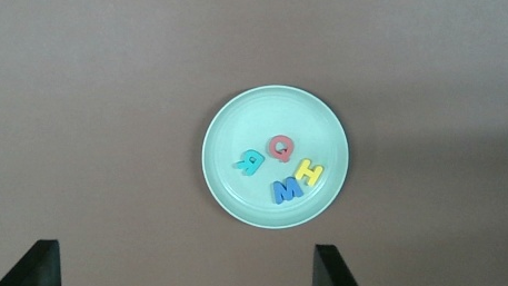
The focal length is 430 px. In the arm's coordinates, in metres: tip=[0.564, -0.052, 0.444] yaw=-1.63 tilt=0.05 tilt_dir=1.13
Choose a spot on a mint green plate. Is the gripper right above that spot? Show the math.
Mint green plate: at (261, 114)
Where the gripper would land: (221, 125)
Offset right in the image ≈ 0.056 m
Offset up in the image ≈ 0.014 m
Image right, in the arm's axes = (cos(yaw), sin(yaw)) = (cos(-1.63), sin(-1.63)) = (-0.059, -0.998)
Image up, in the arm's axes = (-sin(yaw), cos(yaw)) = (0.998, -0.059)
Move = offset right · image right + offset up · image up = 0.056 · (-0.059, -0.998) + 0.014 · (0.998, -0.059) = (0.011, -0.057) m
Target = tip + move = (0.564, -0.052) + (0.011, -0.057) = (0.575, -0.109) m
Length of the move = √(0.011² + (-0.057)²) = 0.058 m
Lined up (within 0.02 m)? 0.058 ≥ 0.02, so no
